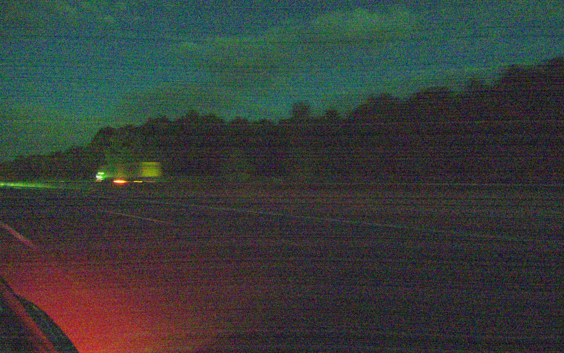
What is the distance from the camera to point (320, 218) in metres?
10.1

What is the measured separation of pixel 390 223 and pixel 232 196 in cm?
835

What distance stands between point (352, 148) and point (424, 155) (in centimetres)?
1444

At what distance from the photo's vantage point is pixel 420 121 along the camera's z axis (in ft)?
179

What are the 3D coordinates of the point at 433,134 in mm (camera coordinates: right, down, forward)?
(27656, -7084, 51931)

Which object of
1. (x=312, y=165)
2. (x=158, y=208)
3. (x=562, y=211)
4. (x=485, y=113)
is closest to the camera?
(x=562, y=211)

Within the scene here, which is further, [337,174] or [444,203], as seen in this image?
[337,174]

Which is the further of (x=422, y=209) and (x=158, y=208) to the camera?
(x=158, y=208)

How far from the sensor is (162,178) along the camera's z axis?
4556 cm

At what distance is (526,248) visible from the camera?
5.78 metres

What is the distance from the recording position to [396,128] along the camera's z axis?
177 feet

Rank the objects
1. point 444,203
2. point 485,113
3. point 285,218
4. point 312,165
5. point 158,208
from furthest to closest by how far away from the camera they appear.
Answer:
point 485,113 → point 312,165 → point 158,208 → point 285,218 → point 444,203

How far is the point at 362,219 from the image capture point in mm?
9804

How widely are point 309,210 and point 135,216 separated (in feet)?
22.4

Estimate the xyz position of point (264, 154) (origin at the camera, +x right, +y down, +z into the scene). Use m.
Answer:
(-3.32, -5.22, 75.00)

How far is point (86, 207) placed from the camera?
49.8 feet

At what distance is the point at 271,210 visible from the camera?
12.7 metres

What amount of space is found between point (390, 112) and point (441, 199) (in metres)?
53.6

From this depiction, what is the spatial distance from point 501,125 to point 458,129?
1660cm

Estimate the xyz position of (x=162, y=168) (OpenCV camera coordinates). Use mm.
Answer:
(-17896, -1118, 45692)

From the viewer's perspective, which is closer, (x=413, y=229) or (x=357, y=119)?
(x=413, y=229)

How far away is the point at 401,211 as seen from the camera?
371 inches

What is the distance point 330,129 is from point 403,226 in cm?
6630
